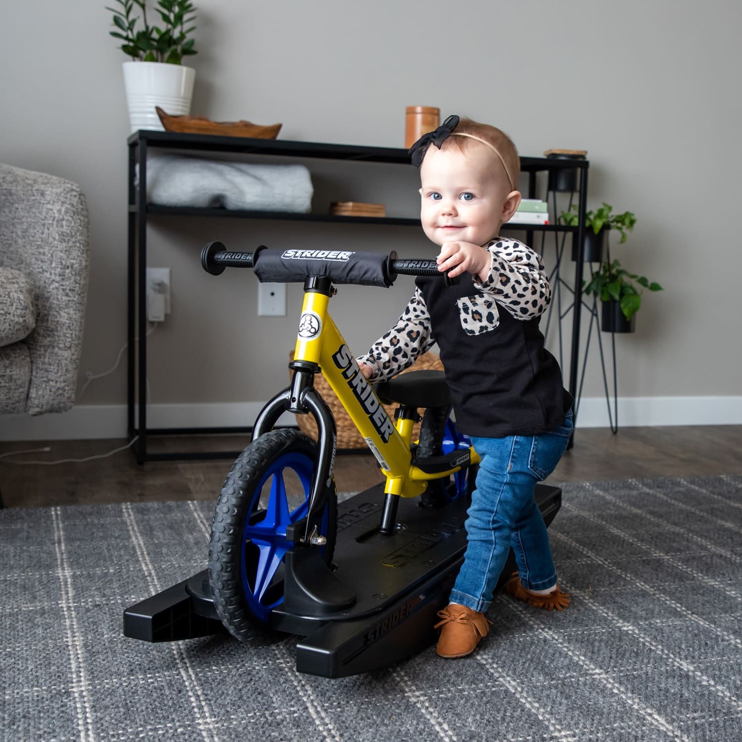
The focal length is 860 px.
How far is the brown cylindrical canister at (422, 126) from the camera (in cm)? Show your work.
Edges: (409, 106), (409, 148)
Physical size ≈ 11.5 cm
Size in the image = 148 − 106 = 42 px
Distance = focal length × physical size ÷ size in the image = 860 × 11.5 ÷ 42 = 235.5 cm
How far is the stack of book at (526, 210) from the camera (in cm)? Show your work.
Edges: (510, 219), (549, 221)
Physical size ≈ 10.9 cm
Size in the image = √((549 − 510)² + (221 − 219)²) = 39 px
Distance = focal length × physical size ÷ size in the image = 860 × 10.9 ÷ 39 = 240.4 cm
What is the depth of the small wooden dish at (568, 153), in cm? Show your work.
Edges: (544, 153), (587, 154)
Physical size ≈ 12.4 cm
Size in the image = √((587 − 544)² + (154 − 153)²) = 43 px
Distance = focal length × physical size ÷ size in the image = 860 × 12.4 ÷ 43 = 248.0 cm
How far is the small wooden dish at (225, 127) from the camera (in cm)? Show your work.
Edges: (159, 118), (278, 134)
Physical size ≈ 29.5 cm
Size in the image = √((278 − 159)² + (134 − 118)²) = 120 px
Distance = focal length × physical size ÷ size in the image = 860 × 29.5 ÷ 120 = 211.4 cm
